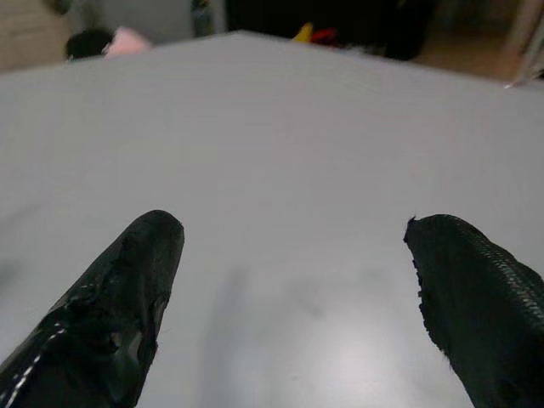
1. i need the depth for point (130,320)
0.067 metres
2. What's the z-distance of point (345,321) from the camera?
0.182 metres
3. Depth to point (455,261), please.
0.077 metres
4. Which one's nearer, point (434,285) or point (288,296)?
Point (434,285)
